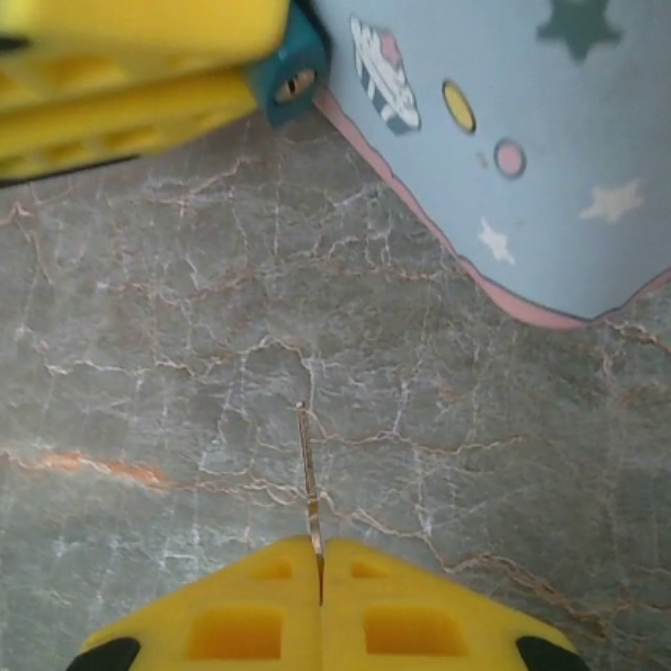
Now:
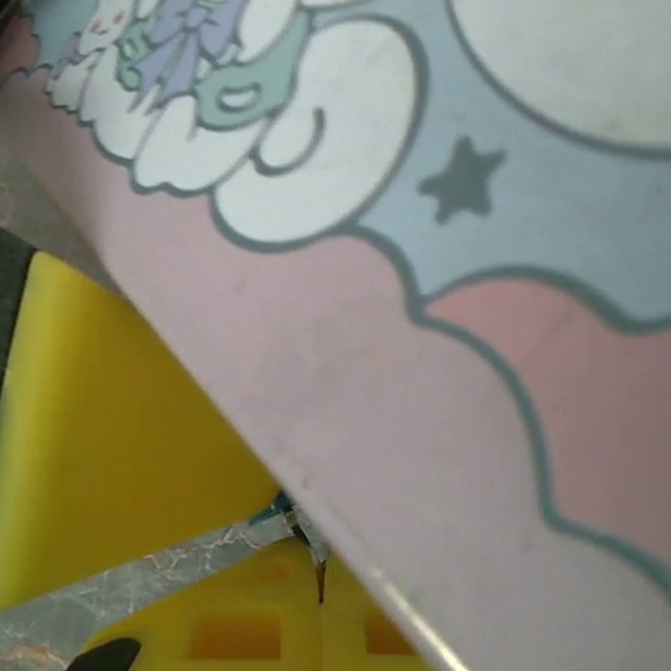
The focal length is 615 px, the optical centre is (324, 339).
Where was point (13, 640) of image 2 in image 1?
[42, 451]
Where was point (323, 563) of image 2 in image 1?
on the gripper
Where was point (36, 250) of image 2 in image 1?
moved
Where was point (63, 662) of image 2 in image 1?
[95, 464]
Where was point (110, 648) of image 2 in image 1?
on the gripper
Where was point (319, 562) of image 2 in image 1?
on the gripper
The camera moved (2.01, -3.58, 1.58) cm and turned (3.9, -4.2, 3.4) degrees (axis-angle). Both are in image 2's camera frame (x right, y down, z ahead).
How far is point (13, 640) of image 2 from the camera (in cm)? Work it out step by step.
Same point in image 1: (42, 451)
Lens distortion: small
With the camera's turn undone = (42, 451) rotated by (-3.9, 4.2, -3.4) degrees = (99, 506)
Parallax in y = 506 - 640 = -134 px
Pixels from centre = 506 - 339 = 167 px
Depth = (focal length × move down - pixels from centre × move ahead) / parallax = (615 × (-3.58) - 167 × 1.58) / (-134) = (-2201.7 - 263.86) / (-134) = -2465.56 / (-134) = 18.4 cm
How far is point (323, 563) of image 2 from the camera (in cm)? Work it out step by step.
Same point in image 1: it moves with the camera, so can't triangulate
Depth by eye ≈ 8.2 cm
